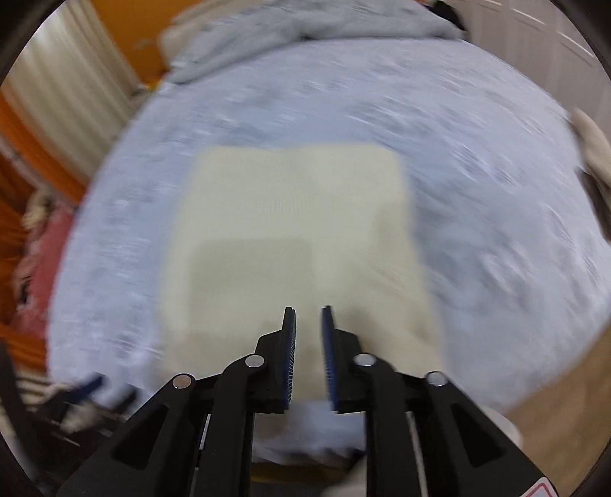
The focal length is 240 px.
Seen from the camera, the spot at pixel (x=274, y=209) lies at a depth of 8.4 inches.
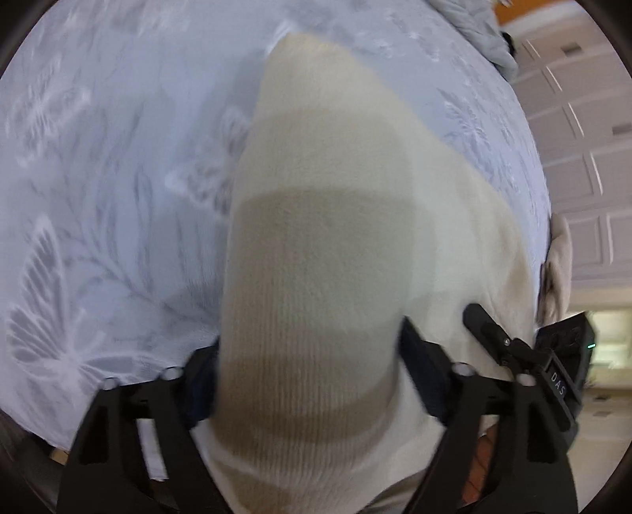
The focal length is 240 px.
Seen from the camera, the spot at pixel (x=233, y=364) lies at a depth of 3.4 inches.
